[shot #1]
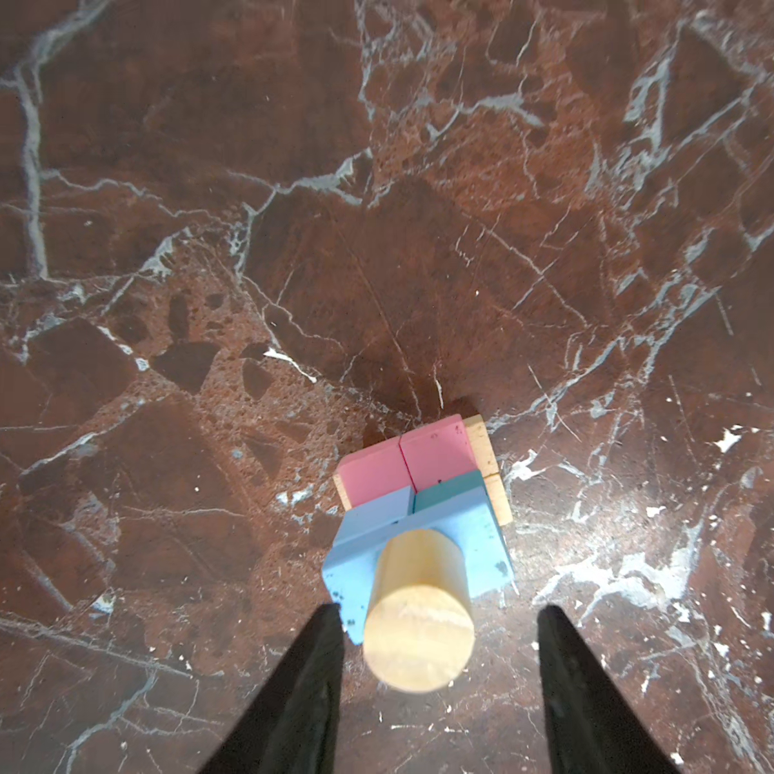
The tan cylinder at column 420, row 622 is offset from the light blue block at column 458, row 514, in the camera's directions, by 1.1 cm left, 1.8 cm down and 3.1 cm back.
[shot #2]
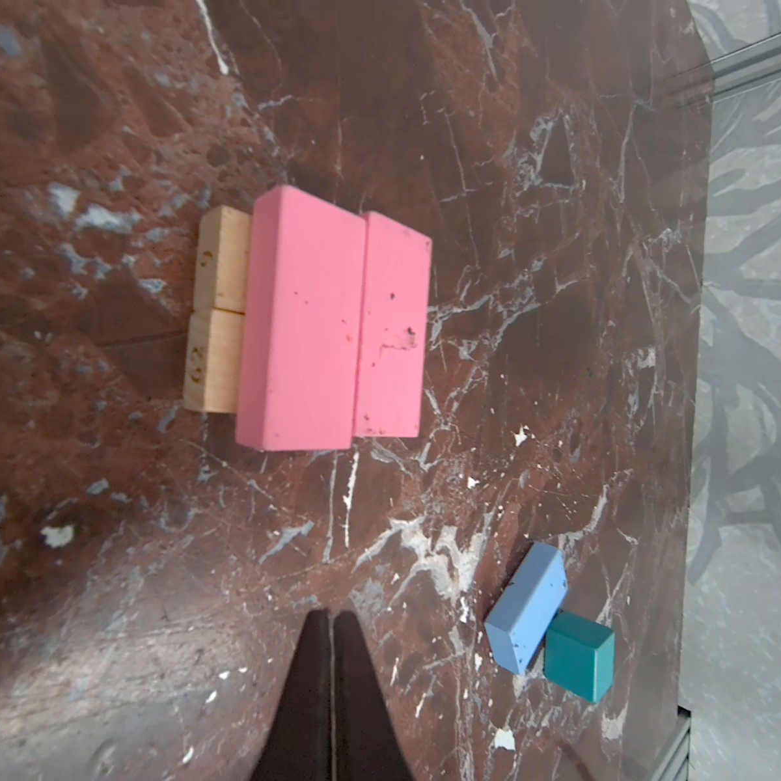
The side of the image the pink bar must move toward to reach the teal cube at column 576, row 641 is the right.
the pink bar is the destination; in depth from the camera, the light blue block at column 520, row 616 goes closer
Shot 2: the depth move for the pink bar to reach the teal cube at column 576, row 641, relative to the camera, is farther
